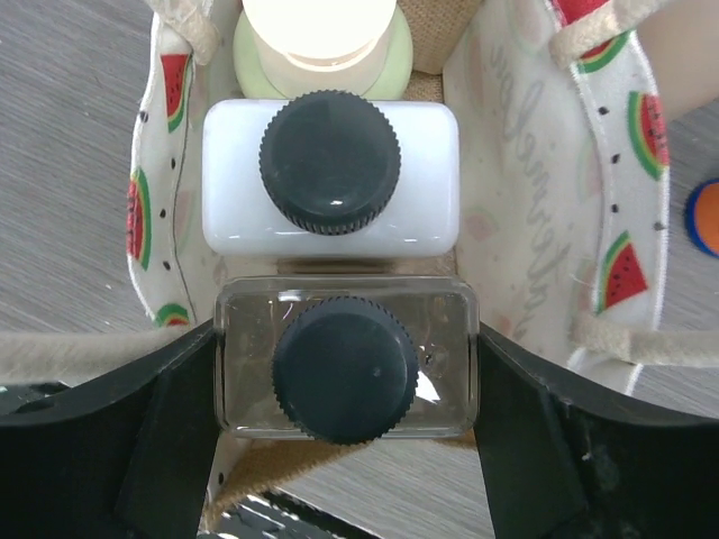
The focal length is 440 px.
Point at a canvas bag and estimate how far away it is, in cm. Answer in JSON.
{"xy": [547, 87], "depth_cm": 18.2}
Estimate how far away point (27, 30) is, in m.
0.28
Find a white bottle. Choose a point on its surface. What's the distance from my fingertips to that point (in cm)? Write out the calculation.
Where the fingertips would meet: at (347, 327), depth ≈ 14.9 cm
White bottle: at (322, 174), depth ≈ 10.7 cm
Forward = object depth - fingertip depth = 10.7 - 14.9 = -4.2 cm
Right of the fingertips ≈ -0.5 cm
Down from the fingertips ≈ -4.2 cm
Distance = √(forward² + right² + down²) = √((-4.2)² + (-0.5)² + (-4.2)²) = 6.0 cm
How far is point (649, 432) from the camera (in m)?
0.05
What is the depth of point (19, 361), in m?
0.09
